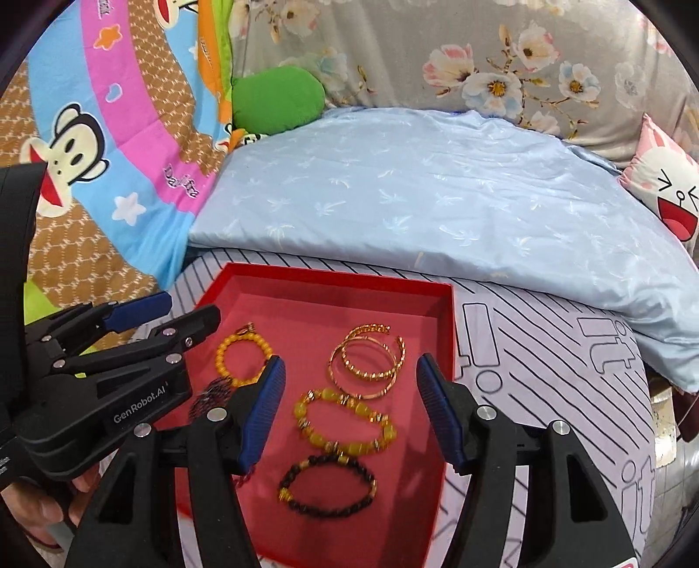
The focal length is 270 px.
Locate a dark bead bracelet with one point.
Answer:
(328,485)

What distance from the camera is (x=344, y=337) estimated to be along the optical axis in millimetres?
258

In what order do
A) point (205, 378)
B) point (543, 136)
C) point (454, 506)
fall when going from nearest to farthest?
point (454, 506), point (205, 378), point (543, 136)

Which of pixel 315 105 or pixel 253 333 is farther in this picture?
pixel 315 105

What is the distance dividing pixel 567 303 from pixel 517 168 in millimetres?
370

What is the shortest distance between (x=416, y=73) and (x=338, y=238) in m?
0.81

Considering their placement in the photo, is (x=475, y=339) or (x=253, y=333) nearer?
(x=475, y=339)

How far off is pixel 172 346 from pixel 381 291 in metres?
0.19

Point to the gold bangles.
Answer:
(367, 356)

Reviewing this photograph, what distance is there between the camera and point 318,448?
18.6 centimetres

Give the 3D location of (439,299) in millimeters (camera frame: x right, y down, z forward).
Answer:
(82, 5, 244)

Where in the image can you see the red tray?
(450,332)

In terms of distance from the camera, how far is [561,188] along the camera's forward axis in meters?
0.41

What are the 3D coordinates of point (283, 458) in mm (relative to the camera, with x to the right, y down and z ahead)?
(-53, 130, 181)

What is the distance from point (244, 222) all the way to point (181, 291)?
0.441 ft

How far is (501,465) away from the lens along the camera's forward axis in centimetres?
5.2

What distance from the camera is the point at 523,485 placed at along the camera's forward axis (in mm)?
140

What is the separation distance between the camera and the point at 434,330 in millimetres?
252

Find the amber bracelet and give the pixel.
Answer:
(345,422)

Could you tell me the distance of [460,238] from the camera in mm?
298

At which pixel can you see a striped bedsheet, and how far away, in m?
[546, 372], 0.204 m

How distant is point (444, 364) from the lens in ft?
0.65
